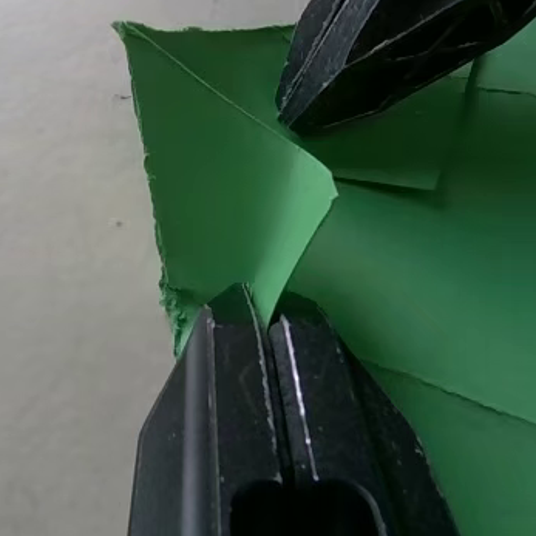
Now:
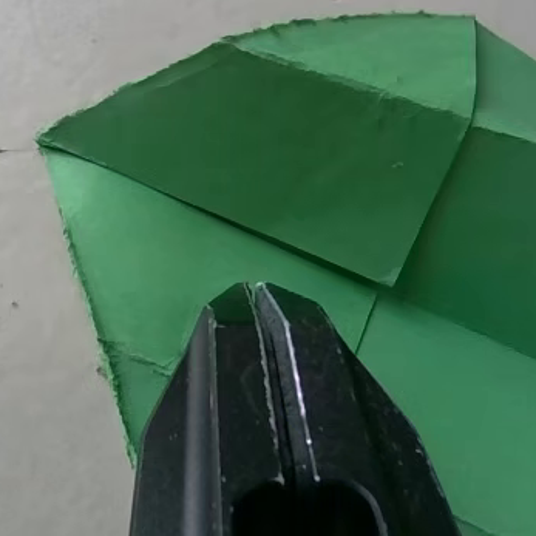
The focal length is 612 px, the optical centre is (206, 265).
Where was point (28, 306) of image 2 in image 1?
[132, 229]
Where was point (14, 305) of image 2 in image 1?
[121, 227]
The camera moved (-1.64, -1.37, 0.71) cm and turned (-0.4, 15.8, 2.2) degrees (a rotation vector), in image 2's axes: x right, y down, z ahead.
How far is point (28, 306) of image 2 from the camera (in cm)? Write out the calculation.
In image 1: (132, 229)
Lens distortion: small
With the camera's turn undone = (132, 229) rotated by (0.4, -15.8, -2.2) degrees = (-52, 228)
Shift in x = -52 - 28 = -80 px
Pixels from centre = -52 - 206 = -258 px
Depth = (focal length × move right - pixels from centre × move ahead) / shift = (612 × (-1.64) - (-258) × 0.71) / (-80) = (-1003.68 - (-183.18)) / (-80) = -820.5 / (-80) = 10.3 cm
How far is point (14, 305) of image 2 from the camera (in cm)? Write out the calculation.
In image 1: (121, 227)
Lens distortion: small
With the camera's turn undone = (121, 227) rotated by (0.4, -15.8, -2.2) degrees = (-64, 226)
Shift in y = 226 - 305 = -79 px
Pixels from centre = 226 - 265 = -39 px
Depth = (focal length × move down - pixels from centre × move ahead) / shift = (612 × (-1.37) - (-39) × 0.71) / (-79) = (-838.44 - (-27.69)) / (-79) = -810.75 / (-79) = 10.3 cm
